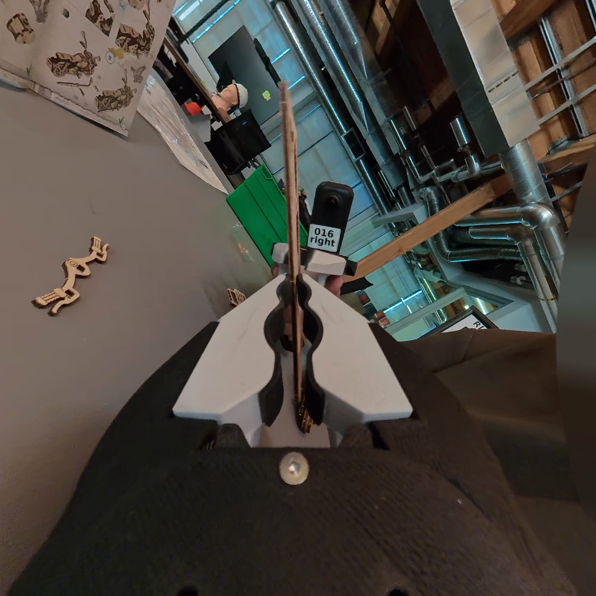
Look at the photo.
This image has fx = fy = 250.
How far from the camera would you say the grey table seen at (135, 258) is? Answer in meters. Roughly 0.17 meters
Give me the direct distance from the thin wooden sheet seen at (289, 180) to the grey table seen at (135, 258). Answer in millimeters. Roughly 125 millimeters
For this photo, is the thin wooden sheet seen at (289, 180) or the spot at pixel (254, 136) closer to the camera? The thin wooden sheet seen at (289, 180)
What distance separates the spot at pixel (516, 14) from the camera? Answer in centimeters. Roughly 196 centimeters
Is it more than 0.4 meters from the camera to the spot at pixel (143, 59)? No
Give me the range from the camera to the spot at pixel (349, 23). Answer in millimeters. Roughly 3547 millimeters
